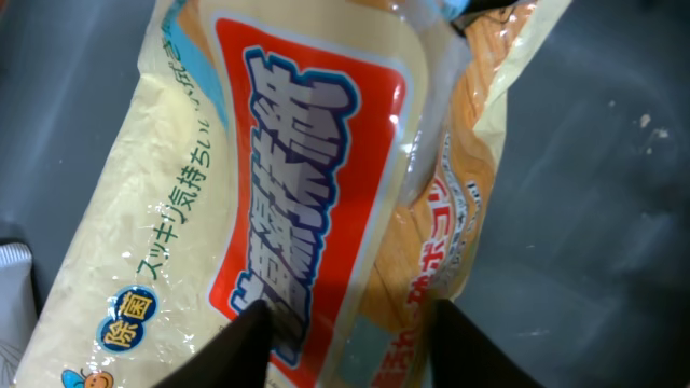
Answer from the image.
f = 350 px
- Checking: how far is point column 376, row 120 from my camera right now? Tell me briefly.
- The depth is 6.6 centimeters.
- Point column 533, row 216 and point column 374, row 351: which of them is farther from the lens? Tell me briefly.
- Point column 533, row 216 is the farther one.
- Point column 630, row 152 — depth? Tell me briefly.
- That's 11.2 centimeters.
